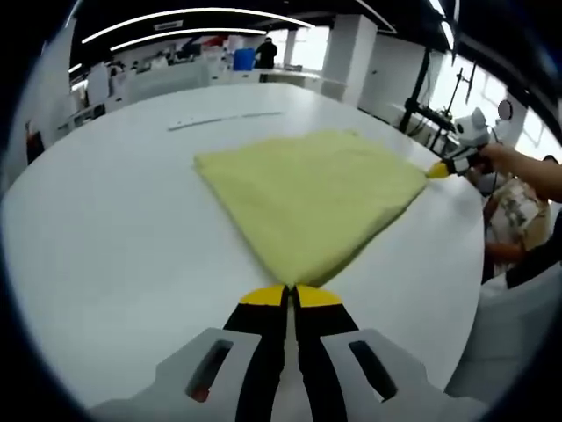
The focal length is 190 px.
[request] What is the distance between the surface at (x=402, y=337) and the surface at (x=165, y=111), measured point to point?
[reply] 68.8 cm or so.
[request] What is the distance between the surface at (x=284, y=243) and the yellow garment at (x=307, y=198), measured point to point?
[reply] 6.7 cm or so.
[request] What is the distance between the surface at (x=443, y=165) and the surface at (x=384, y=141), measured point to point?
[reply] 19.2 cm or so.
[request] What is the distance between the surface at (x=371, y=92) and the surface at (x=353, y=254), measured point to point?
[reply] 501.9 cm or so.
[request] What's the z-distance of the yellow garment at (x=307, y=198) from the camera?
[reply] 20.5 cm.
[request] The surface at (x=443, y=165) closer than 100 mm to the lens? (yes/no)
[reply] no
